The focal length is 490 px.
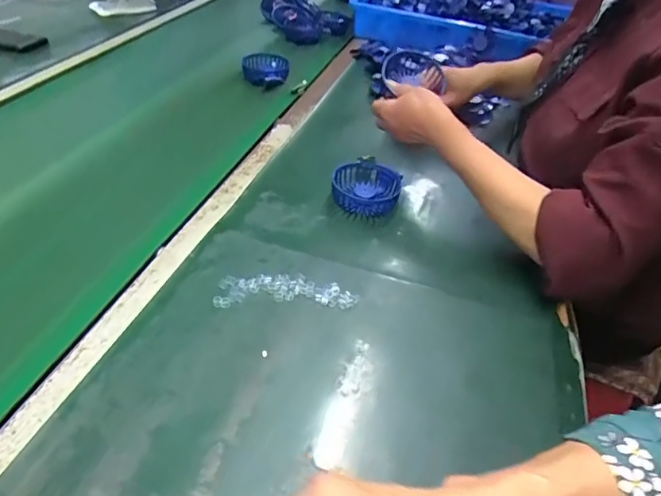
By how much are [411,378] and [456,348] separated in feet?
0.191

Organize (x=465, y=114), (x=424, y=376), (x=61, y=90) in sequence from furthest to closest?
(x=61, y=90) > (x=465, y=114) > (x=424, y=376)

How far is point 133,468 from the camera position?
13.46 inches

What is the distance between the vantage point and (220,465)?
1.181 feet

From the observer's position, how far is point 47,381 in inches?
15.71

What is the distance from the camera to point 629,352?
0.706 m

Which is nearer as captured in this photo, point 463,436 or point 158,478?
point 158,478

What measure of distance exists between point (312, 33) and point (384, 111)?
54.2 centimetres

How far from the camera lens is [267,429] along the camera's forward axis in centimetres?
38.3

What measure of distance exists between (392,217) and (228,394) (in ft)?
1.001

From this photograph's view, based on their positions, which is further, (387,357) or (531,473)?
(387,357)

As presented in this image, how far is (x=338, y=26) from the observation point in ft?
3.710

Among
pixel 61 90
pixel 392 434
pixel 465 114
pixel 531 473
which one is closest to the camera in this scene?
pixel 531 473

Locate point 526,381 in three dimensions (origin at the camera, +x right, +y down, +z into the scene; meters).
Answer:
(0.178, 0.121, 0.443)

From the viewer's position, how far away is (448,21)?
101.0 cm

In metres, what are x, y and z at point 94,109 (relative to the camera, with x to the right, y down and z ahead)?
(-0.601, -0.352, 1.238)

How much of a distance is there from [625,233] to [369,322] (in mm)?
262

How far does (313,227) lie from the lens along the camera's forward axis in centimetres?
57.7

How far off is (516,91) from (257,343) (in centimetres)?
66.6

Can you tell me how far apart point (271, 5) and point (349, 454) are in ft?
3.554

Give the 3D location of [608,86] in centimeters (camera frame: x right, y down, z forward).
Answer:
(31.0, -18.1, 54.4)

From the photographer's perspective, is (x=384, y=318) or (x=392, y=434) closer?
(x=392, y=434)

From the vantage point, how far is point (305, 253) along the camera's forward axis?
0.535m
